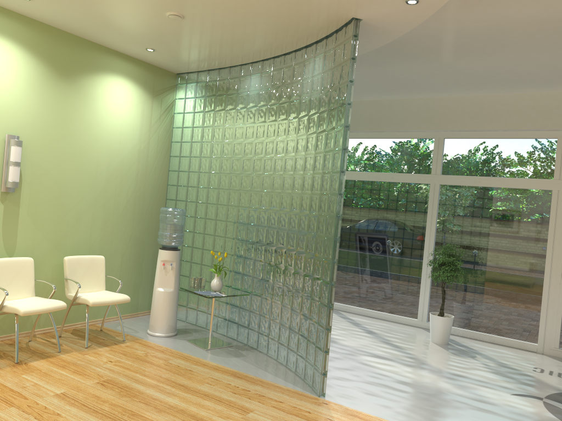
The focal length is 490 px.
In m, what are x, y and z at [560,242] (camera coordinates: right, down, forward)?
(3.71, 0.42, 6.46)

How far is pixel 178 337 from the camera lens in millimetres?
5708

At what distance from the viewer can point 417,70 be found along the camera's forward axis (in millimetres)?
6113

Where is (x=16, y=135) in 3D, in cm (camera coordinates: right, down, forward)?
(-271, -77, 500)

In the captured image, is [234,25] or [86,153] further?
[86,153]

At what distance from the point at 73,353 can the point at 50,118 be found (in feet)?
8.22

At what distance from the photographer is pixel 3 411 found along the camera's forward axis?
3.48 metres

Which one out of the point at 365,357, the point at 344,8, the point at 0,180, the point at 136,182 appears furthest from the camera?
the point at 136,182

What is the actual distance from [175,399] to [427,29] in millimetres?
4103

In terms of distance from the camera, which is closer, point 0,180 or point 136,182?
point 0,180

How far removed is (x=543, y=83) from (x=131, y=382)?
5.88 m

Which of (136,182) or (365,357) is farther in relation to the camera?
(136,182)

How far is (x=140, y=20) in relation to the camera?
4.79 meters

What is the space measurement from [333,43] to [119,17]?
83.2 inches

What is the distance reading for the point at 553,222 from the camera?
257 inches

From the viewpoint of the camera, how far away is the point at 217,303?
20.0ft

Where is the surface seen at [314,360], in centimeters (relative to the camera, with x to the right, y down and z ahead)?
(31, 138, 445)

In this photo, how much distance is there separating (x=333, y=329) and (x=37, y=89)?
472cm

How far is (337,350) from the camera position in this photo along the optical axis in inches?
229

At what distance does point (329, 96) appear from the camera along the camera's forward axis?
15.2ft

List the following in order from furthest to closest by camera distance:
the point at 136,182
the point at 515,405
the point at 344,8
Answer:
the point at 136,182 → the point at 515,405 → the point at 344,8

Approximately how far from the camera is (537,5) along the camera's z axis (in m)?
4.02

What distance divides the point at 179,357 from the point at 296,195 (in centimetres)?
206
